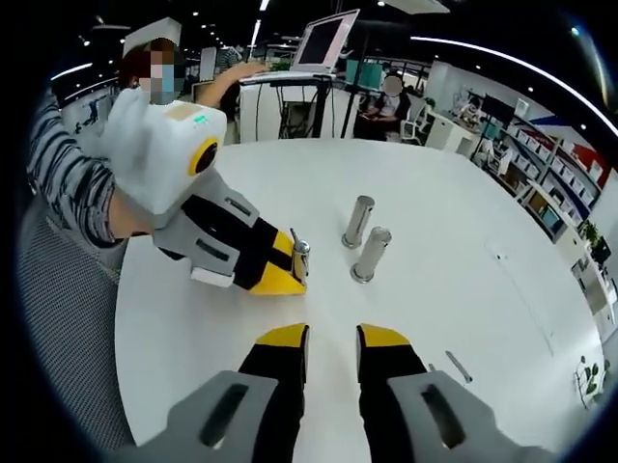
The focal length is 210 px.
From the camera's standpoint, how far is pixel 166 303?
0.154 metres

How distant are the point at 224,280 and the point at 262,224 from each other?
2.39 inches

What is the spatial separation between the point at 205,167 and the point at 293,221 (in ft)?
0.532

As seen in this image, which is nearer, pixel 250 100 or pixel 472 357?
pixel 472 357

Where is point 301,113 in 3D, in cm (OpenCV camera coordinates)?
(-23.9, -147.1, 213.5)

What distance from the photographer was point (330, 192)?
1.056ft

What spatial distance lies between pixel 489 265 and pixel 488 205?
27.9cm

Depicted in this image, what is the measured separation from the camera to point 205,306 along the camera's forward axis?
0.164 metres

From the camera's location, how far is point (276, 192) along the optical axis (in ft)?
0.991

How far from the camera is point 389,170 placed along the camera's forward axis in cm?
42.7

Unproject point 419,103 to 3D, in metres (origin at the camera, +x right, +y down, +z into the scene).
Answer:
(1.207, -1.631, 1.923)

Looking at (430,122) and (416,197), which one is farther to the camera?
(430,122)

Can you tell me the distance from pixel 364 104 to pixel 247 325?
246.8cm

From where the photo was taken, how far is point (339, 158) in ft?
1.387

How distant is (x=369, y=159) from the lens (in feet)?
1.467

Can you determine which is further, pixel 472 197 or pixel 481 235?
pixel 472 197

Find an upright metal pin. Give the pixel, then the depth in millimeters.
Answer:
(300,258), 149 millimeters

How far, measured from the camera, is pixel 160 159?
0.232 feet
